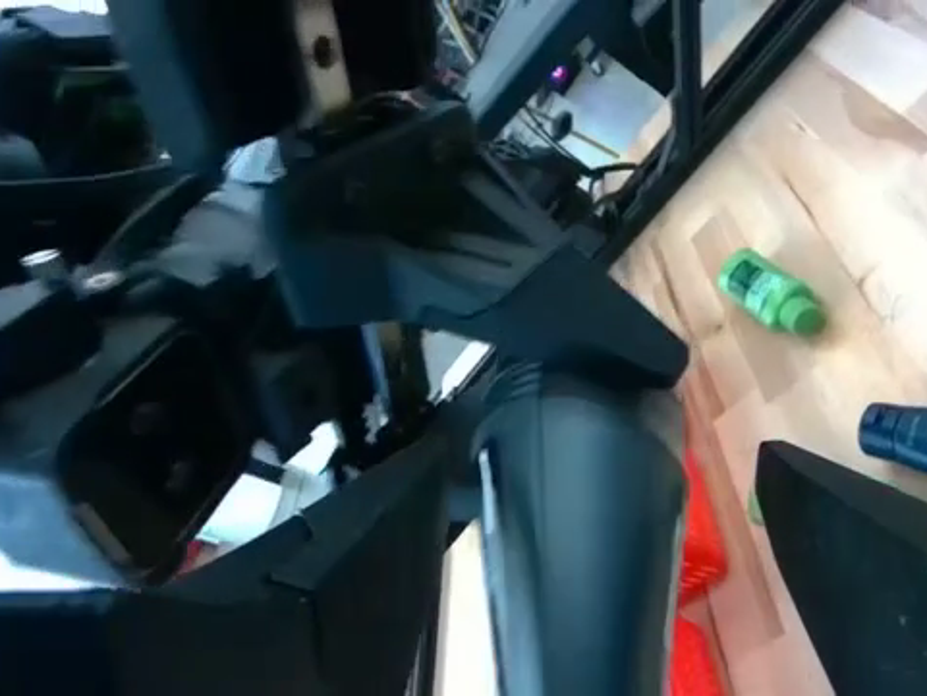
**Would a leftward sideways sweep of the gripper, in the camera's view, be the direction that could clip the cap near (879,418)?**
no

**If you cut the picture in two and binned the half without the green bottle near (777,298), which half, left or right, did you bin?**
left

